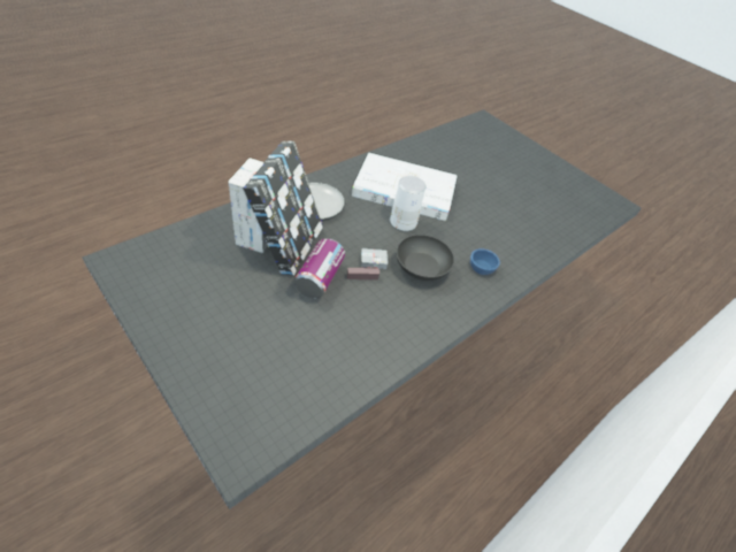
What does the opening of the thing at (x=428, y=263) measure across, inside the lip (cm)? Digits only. 12.7
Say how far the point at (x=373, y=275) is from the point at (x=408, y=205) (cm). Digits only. 19.4
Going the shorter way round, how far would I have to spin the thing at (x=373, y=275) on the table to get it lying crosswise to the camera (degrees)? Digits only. 5
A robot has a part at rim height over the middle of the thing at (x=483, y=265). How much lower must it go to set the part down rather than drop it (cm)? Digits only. 2.5
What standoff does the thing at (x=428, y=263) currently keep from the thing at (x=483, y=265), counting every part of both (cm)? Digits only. 4.7
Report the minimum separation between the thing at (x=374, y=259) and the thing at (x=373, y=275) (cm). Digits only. 2.0
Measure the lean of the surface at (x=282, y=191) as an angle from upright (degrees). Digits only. 20
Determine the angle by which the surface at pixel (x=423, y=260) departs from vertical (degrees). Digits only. 90
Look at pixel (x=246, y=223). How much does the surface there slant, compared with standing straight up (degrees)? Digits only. 0
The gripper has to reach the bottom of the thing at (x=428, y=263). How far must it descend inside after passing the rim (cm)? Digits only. 3.4
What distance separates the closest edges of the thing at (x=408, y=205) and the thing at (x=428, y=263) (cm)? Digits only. 5.3
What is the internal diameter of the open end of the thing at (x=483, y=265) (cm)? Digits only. 6.0
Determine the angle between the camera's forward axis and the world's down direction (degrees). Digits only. 42
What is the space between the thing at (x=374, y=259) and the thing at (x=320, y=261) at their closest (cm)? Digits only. 4.0
